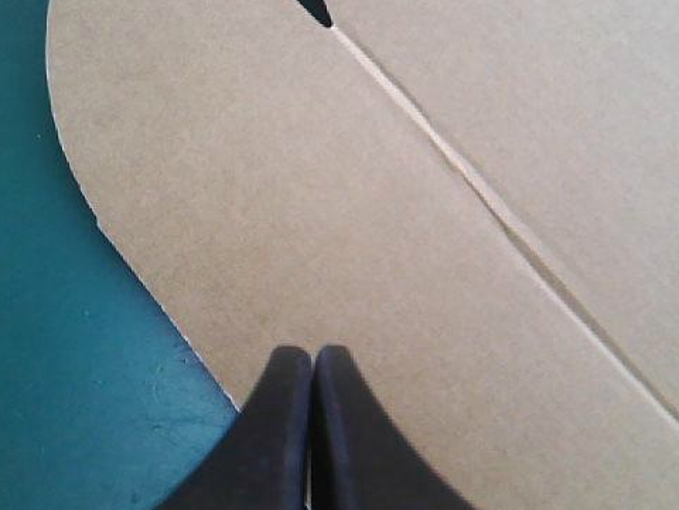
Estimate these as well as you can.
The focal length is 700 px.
- the point at (371,169) depth (from camera): 9 in
- the point at (71,65) range from camera: 10 in
- the point at (541,400) to the point at (53,444) dist: 6 in
- the point at (357,327) distance from lens: 9 in
- viewer distance to the point at (460,414): 9 in
- the point at (630,251) observed depth: 9 in
- the point at (53,444) observed depth: 8 in
- the point at (541,400) depth estimate: 9 in
